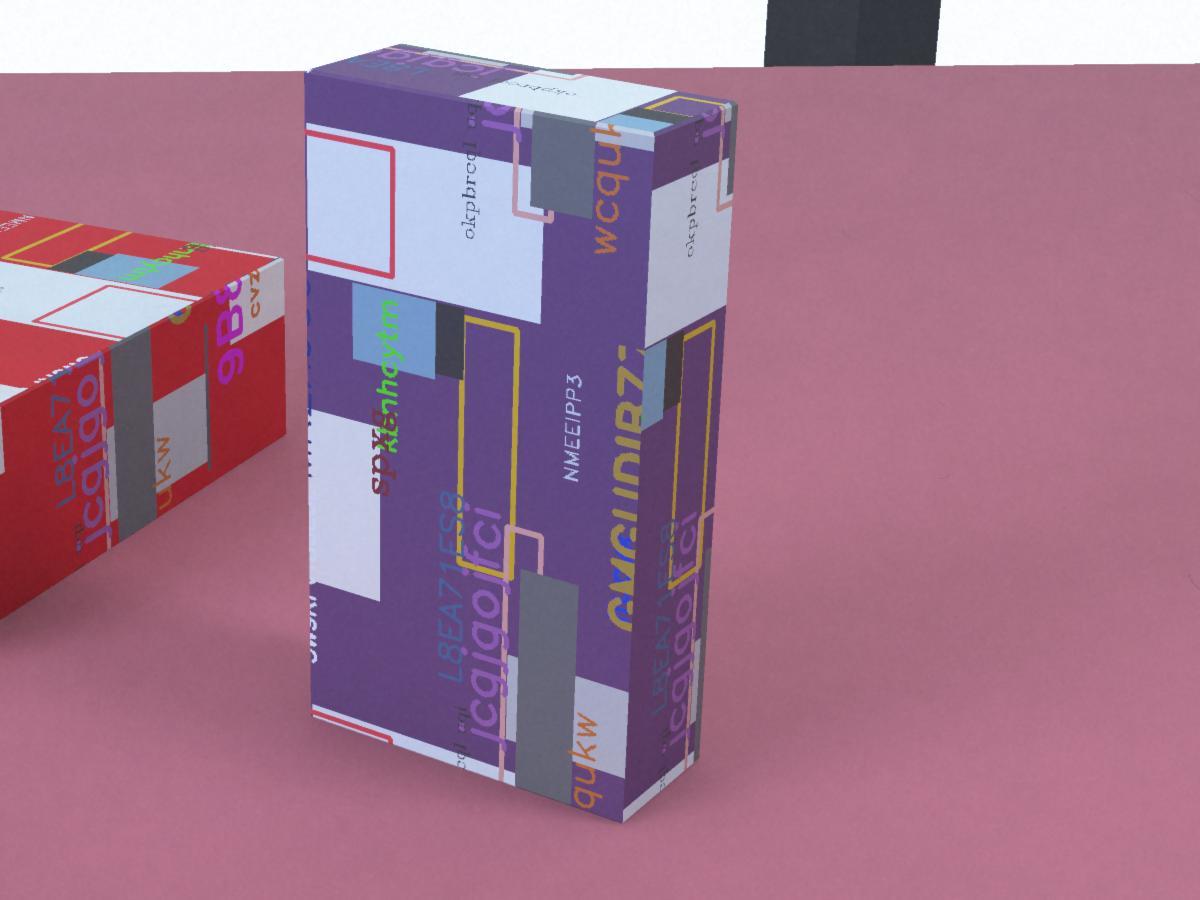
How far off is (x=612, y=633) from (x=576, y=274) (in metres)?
0.085

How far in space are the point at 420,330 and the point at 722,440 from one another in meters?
0.262

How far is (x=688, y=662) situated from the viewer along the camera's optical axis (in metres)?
0.571

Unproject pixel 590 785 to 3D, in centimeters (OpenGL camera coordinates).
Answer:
(-0.2, -8.0, -56.1)

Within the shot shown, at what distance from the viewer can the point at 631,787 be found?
0.559m

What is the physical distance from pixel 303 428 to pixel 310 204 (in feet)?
0.806

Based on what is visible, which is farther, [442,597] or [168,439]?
[168,439]

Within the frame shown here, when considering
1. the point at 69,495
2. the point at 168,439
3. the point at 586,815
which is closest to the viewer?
the point at 586,815

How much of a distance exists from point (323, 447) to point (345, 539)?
24mm

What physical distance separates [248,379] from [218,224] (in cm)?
26.8

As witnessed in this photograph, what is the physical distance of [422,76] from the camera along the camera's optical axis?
21.14 inches

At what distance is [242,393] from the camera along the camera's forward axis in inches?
29.51

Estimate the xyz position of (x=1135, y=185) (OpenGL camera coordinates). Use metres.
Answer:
(0.255, 0.126, -1.118)

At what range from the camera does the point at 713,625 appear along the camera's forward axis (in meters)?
0.661

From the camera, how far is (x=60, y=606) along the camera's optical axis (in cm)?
65.7

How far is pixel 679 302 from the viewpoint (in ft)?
1.718

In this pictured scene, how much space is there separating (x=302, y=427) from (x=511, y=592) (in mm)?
251

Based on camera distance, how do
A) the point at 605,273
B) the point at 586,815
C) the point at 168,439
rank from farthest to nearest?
the point at 168,439, the point at 586,815, the point at 605,273

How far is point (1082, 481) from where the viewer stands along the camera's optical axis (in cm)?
77.1

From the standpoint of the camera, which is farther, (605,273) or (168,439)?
(168,439)

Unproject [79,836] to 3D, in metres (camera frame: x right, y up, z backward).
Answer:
(-0.121, -0.090, -0.546)

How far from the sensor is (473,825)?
557 mm
